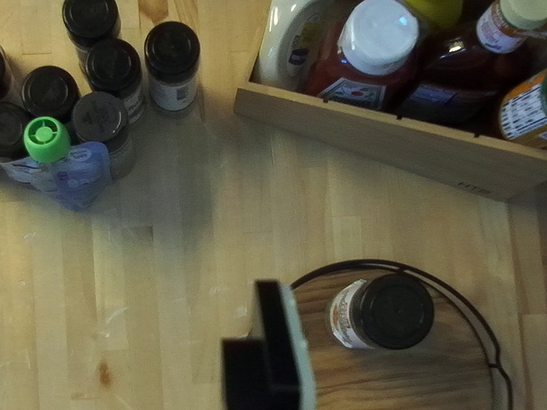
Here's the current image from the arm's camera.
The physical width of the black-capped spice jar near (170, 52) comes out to 4 cm.
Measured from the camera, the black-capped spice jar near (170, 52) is 55 cm away.
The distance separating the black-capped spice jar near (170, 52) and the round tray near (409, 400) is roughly 36 cm.
